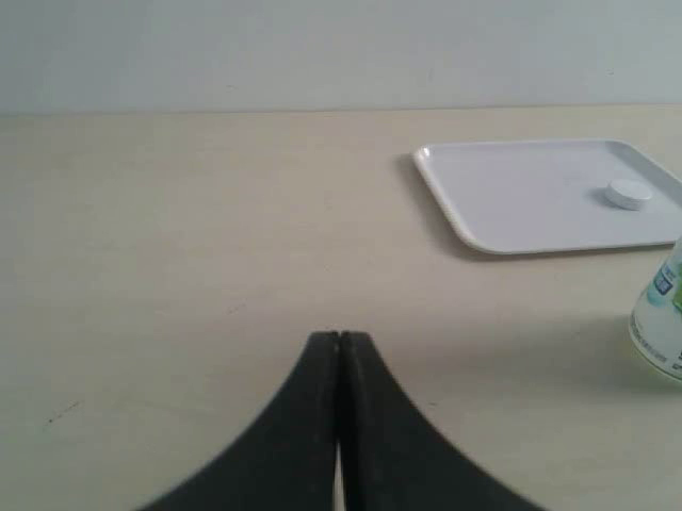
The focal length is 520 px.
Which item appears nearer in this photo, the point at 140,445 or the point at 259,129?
the point at 140,445

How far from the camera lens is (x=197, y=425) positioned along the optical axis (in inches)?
11.67

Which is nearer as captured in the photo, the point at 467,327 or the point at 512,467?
the point at 512,467

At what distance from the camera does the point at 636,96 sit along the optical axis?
27.86 inches

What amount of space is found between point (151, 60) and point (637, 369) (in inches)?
21.80

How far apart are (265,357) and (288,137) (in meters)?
0.318

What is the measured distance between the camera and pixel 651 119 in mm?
670

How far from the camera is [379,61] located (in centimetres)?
63.1

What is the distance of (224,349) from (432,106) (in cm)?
45.5

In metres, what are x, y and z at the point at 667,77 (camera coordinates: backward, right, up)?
(-0.696, 0.432, 0.204)

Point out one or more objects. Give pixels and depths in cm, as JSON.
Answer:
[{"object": "cap", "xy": [629, 194], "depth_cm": 49.7}, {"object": "tray", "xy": [512, 203], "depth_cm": 49.8}, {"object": "bottle", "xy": [663, 325], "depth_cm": 32.7}]

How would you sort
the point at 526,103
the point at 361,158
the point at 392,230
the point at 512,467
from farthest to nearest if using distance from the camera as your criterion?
the point at 526,103, the point at 361,158, the point at 392,230, the point at 512,467

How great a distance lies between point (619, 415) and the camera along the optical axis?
312 millimetres

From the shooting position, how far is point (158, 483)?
268mm

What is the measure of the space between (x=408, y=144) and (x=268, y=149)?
15.8cm

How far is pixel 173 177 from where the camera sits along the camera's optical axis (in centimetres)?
51.5

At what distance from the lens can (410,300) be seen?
385 millimetres

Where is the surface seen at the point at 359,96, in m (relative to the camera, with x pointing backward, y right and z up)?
(-0.654, 0.026, 0.169)
